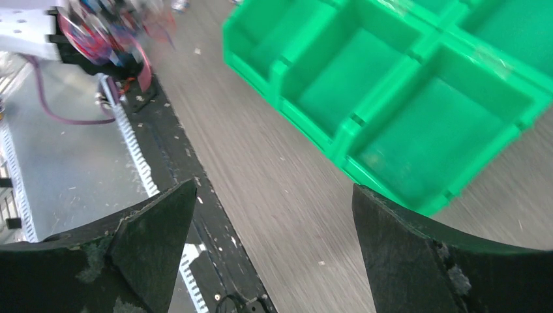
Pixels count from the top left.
Prompt: How far must the end effector move forward until its tips are level with the green tray located at (419, 49)?
a. 34.7 cm
b. 19.7 cm
c. 11.2 cm
Response: b. 19.7 cm

Prompt: Could you work out how far sideways the hand must move to line up with the green tray located at (419, 49)?
a. 15.3 cm right
b. 15.3 cm left
Response: a. 15.3 cm right

